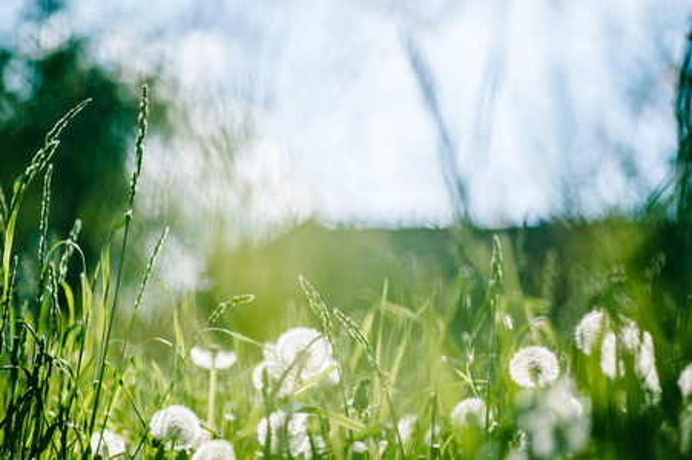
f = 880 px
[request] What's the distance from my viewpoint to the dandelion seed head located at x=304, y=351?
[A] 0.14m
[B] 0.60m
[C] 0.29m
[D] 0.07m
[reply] B
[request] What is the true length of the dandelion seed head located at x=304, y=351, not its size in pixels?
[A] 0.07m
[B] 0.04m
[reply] B
